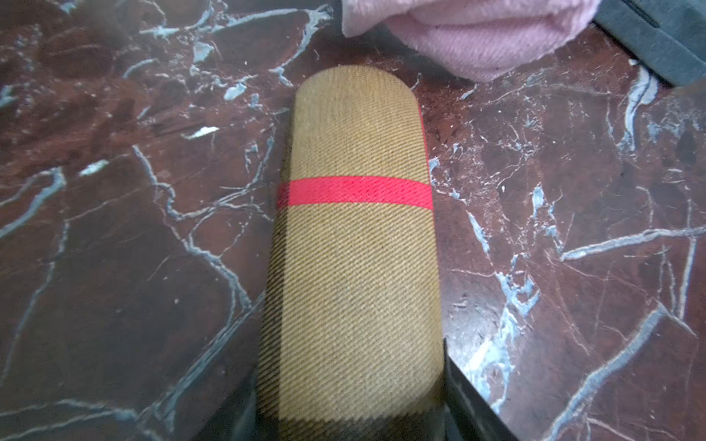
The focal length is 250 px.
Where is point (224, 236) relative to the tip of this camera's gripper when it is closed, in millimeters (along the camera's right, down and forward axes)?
(-60, -43, 20)

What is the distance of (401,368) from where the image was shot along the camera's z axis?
70 millimetres

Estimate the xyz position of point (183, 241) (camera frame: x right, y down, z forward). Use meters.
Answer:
(-0.077, 0.010, 0.112)

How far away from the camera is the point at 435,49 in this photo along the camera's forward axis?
0.424 ft

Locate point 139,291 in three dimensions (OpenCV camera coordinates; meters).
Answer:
(-0.090, 0.029, 0.105)

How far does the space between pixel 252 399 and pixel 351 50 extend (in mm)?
172

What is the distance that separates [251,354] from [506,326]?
11.9 centimetres

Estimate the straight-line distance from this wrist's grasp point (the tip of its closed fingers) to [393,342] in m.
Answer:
0.032

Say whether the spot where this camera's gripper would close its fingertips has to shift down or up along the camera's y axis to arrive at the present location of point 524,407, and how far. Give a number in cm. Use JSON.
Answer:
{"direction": "down", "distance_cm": 2.9}

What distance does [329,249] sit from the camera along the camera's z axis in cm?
7.7

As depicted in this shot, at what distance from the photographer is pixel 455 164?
0.465 ft

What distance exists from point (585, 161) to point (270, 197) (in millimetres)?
191

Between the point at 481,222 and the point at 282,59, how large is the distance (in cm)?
14.4

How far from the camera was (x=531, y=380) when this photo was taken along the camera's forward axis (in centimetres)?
11.5

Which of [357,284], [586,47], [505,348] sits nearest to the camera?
[357,284]

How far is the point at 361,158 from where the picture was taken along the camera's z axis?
8.9 centimetres

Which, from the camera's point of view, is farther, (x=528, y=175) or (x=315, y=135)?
(x=528, y=175)

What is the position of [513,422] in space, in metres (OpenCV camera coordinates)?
(0.071, 0.084, 0.109)

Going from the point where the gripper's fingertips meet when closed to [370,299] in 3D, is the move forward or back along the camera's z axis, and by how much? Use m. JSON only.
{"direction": "back", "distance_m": 0.022}

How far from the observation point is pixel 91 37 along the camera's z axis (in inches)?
5.30

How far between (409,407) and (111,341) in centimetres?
11.6

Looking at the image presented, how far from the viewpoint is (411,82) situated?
155 millimetres

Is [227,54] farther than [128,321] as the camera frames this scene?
Yes

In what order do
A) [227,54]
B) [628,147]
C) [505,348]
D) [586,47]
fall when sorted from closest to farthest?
[505,348]
[227,54]
[628,147]
[586,47]

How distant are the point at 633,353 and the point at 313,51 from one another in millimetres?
232

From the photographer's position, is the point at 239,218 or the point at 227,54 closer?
the point at 239,218

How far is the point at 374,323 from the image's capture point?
7.1 cm
